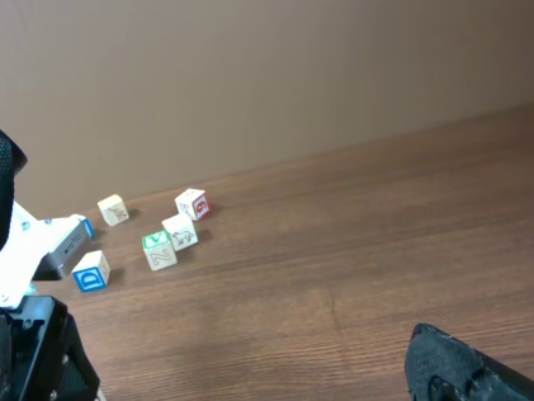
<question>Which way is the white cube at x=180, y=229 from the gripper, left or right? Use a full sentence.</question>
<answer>To center on the white cube at x=180, y=229, the arm must translate left.</answer>
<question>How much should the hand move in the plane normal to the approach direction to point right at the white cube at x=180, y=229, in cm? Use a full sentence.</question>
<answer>The in-plane displacement from the gripper axis to the white cube at x=180, y=229 amounts to 3.5cm to the left and 16.4cm down.</answer>
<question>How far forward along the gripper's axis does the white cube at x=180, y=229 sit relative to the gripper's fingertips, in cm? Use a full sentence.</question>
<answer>Depth-wise, along the approach, the white cube at x=180, y=229 lies in front of the fingers by 34.0cm.</answer>
